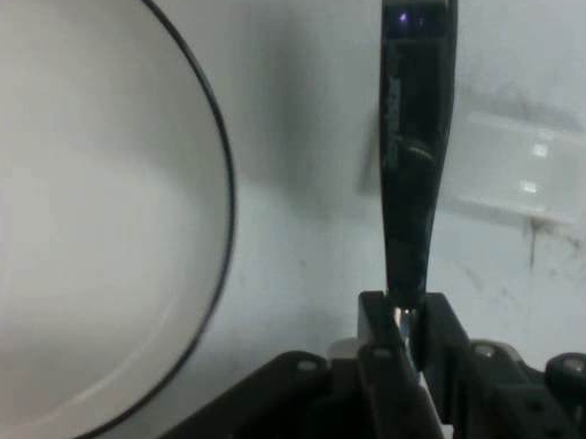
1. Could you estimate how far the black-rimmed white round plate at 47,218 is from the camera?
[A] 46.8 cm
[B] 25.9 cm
[B]
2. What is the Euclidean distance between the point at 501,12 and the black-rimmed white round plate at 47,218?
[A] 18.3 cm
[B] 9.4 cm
[A]
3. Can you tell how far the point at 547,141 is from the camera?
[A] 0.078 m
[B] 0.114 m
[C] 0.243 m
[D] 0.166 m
[C]
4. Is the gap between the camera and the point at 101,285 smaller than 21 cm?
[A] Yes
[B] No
[B]
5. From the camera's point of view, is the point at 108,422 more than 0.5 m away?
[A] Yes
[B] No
[B]
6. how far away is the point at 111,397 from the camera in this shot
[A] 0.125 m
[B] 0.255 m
[B]
